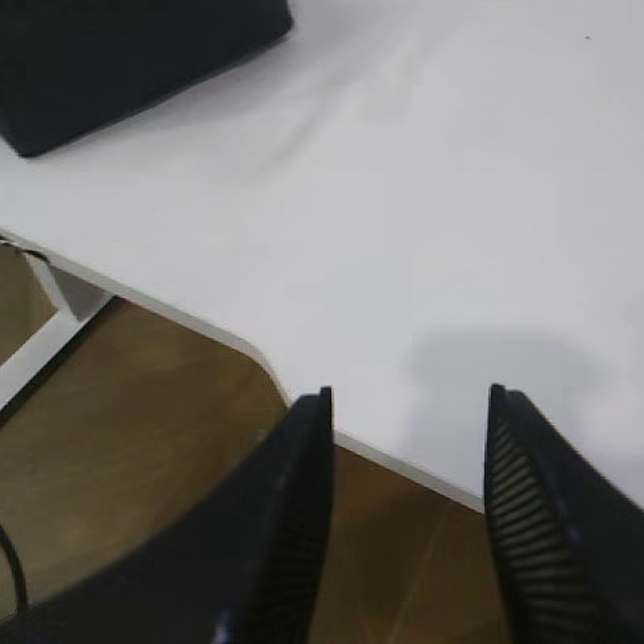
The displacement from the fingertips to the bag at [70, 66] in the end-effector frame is 20.8 centimetres left, 3.2 centimetres up and 35.1 centimetres forward.
